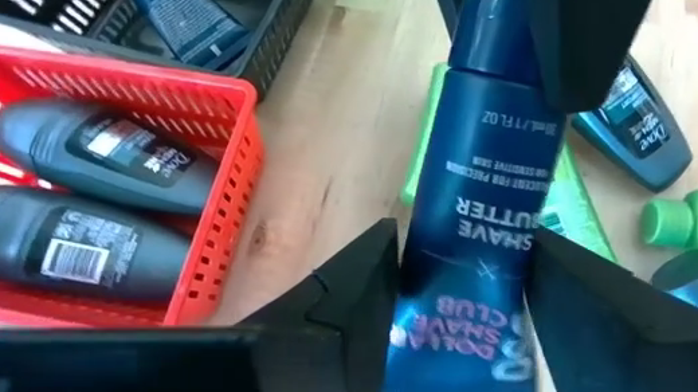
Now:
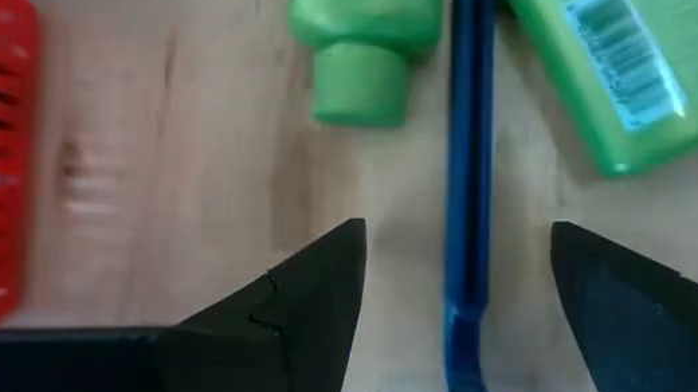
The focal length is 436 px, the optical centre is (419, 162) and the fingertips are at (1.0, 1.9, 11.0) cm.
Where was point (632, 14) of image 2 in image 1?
[561, 223]
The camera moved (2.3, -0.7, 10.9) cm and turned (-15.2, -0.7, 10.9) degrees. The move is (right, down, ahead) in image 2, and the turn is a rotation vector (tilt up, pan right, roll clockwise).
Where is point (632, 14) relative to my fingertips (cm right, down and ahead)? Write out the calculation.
Same point in image 1: (561, 223)
Lens distortion: small
Corrected for the turn = (561, 223) rotated by (15.2, 0.7, -10.9) degrees = (566, 78)
Shift in x = 566 − 632 = -66 px
Pixels from centre = 566 − 419 = 147 px
Depth = (focal length × move right − pixels from centre × move ahead) ÷ shift = (436 × 2.3 − 147 × 10.9) ÷ (-66) = (1002.8 − 1602.3) ÷ (-66) = -599.5 ÷ (-66) = 9.1 cm
Right of the camera = (x − centre x) × depth ÷ focal length = (632 − 419) × 9.1 ÷ 436 = 4.4 cm
Down from the camera = (y − centre y) × depth ÷ focal length = (14 − 162) × 9.1 ÷ 436 = -3.1 cm
From the fingertips = (right, down, depth) − fingertips = (4.4, -3.1, 9.1) − (1.0, 1.9, 11.0) = (3.4, -5.0, -1.9) cm
Between the fingers? no
